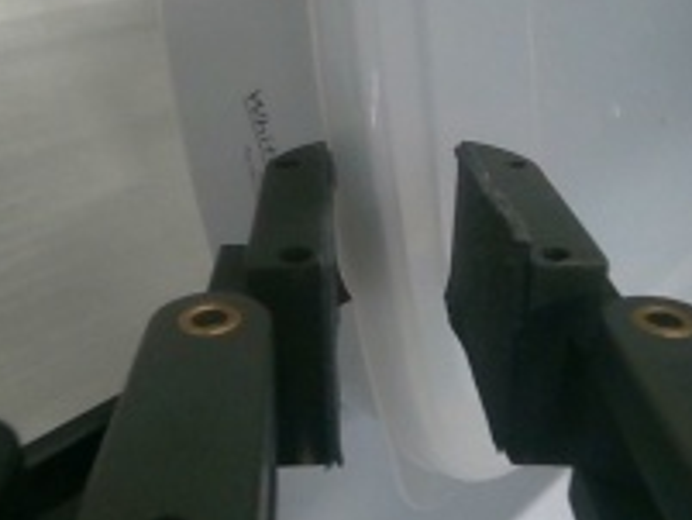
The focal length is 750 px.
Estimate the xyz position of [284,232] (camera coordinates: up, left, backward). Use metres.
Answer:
(0.003, 0.007, -0.087)

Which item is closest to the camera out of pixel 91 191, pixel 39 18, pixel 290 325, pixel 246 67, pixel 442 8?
pixel 290 325

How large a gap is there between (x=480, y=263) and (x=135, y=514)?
5.5 cm

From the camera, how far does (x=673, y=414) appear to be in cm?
6.1

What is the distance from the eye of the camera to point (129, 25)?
21.6cm

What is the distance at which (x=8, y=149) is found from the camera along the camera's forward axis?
0.572 ft

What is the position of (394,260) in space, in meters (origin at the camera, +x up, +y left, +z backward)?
(0.000, -0.007, -0.118)

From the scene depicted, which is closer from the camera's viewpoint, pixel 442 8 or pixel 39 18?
pixel 442 8

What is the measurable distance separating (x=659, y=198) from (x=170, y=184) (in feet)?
0.380

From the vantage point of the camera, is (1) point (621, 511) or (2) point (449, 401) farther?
(2) point (449, 401)

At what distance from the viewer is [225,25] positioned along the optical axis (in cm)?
13.8

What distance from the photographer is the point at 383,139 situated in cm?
11.0

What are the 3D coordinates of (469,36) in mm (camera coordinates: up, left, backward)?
(36, -20, -118)

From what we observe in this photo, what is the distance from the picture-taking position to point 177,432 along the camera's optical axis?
0.194ft

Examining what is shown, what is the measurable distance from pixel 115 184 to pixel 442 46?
9.6 cm

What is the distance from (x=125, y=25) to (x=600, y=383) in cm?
18.6

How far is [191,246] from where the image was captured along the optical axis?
0.582 ft

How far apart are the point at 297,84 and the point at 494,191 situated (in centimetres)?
4.6

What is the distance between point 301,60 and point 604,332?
71 millimetres

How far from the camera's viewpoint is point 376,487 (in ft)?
0.580

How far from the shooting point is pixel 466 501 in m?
0.183

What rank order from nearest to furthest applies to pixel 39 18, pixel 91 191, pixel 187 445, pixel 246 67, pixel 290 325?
pixel 187 445 < pixel 290 325 < pixel 246 67 < pixel 91 191 < pixel 39 18

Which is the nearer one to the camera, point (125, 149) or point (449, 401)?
point (449, 401)
